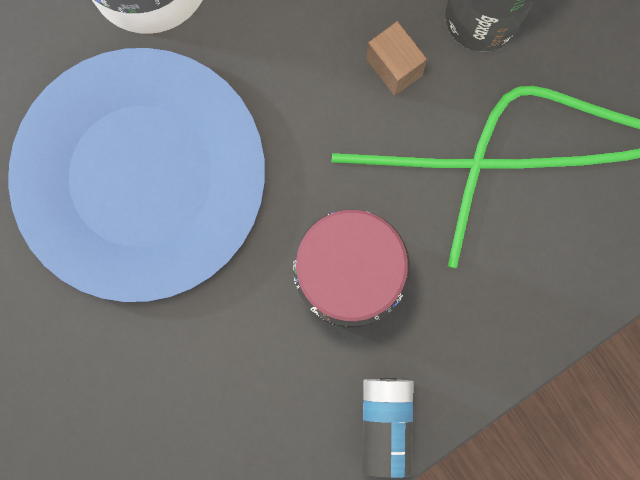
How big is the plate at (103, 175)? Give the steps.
Real size ≈ 17.6 cm
Opposite edges: (9, 175), (264, 175)
Apparent size = 264 - 9 = 255 px
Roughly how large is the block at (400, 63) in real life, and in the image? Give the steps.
Real size ≈ 4.0 cm
Opposite edges: (378, 35), (413, 80)
Apparent size = √((413 - 378)² + (80 - 35)²) = 57 px
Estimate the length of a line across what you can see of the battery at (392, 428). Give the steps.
Real size ≈ 3.2 cm
Opposite edges: (363, 428), (412, 428)
Apparent size = 412 - 363 = 49 px
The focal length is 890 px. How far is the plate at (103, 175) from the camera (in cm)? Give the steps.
Distance = focal length × real size / apparent size = 890 × 17.6 / 255 = 61.4 cm
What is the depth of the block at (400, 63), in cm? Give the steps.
Distance = focal length × real size / apparent size = 890 × 4.0 / 57 = 62.5 cm
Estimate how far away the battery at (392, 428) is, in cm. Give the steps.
Distance = focal length × real size / apparent size = 890 × 3.2 / 49 = 58.1 cm
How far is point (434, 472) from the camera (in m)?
1.328
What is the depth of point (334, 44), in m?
0.634
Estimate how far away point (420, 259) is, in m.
0.616
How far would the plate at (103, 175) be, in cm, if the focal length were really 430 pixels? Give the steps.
Distance = focal length × real size / apparent size = 430 × 17.6 / 255 = 29.7 cm
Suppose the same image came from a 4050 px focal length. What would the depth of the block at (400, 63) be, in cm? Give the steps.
Distance = focal length × real size / apparent size = 4050 × 4.0 / 57 = 284.2 cm
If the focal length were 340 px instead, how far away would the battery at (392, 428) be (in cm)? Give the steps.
Distance = focal length × real size / apparent size = 340 × 3.2 / 49 = 22.2 cm
